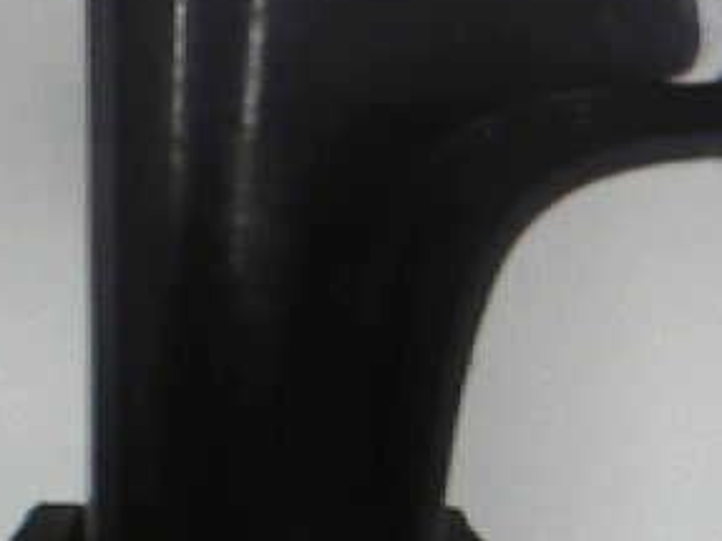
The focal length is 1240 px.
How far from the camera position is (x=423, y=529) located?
0.111 metres

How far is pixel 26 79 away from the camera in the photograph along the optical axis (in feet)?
0.652

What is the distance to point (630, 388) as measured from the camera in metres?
0.233

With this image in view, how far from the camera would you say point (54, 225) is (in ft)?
0.683

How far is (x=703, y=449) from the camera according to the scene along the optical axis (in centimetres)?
23.9

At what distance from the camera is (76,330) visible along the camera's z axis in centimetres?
21.5

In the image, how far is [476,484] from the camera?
235mm

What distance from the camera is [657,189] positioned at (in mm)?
221
